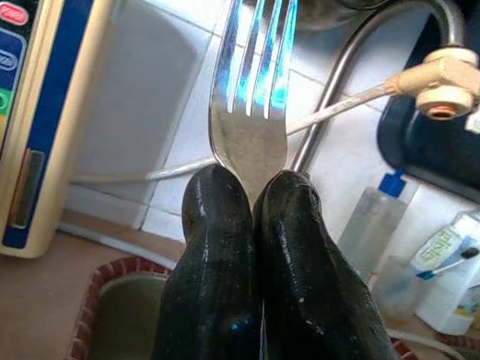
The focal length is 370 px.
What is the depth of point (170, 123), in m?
0.478
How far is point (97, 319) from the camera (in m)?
0.364
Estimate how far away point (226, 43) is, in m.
0.117
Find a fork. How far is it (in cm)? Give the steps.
Position in the image: (247, 110)
Endpoints: (213, 81), (288, 87)
Apparent span = √((288 - 213)² + (87 - 81)²) = 75 px
True span ≈ 2.4 cm
Distance from the camera = focal length × true span / apparent span = 370 × 2.4 / 75 = 11.8 cm
